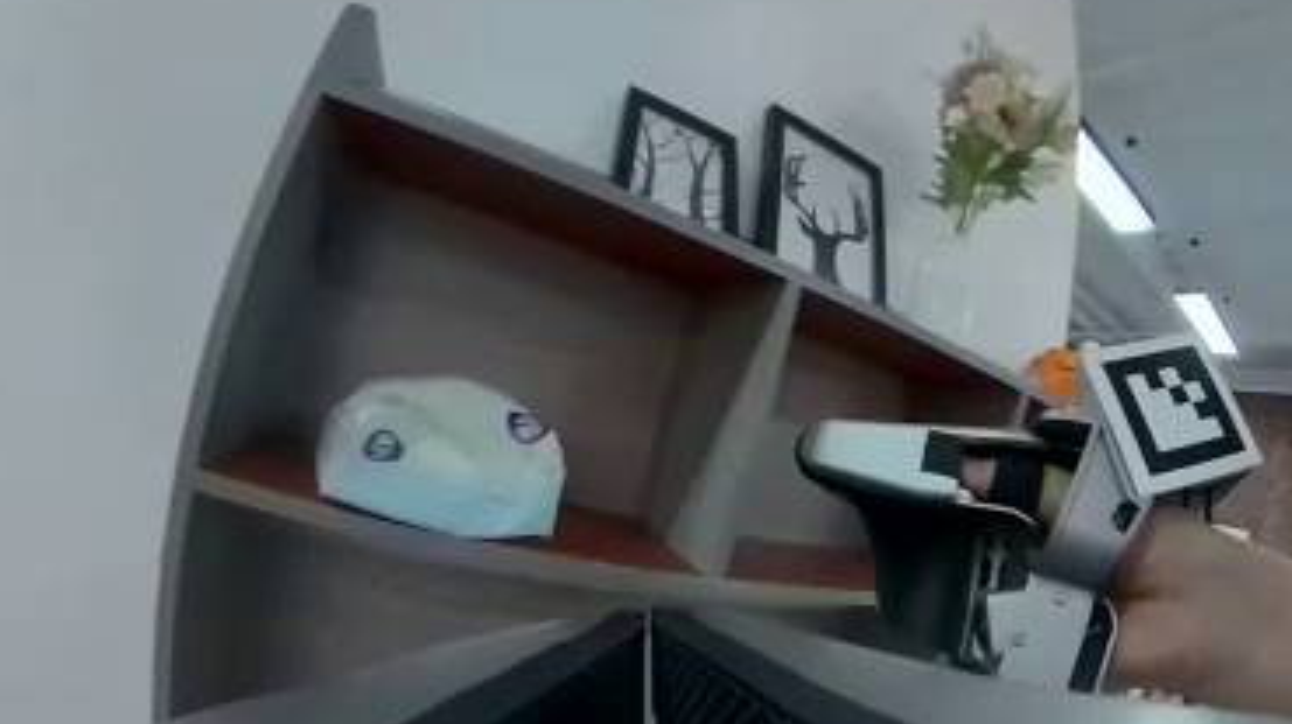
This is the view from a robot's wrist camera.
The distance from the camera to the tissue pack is 27.8 cm.
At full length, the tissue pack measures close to 13.8 cm.
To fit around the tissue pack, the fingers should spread 8.7 cm.
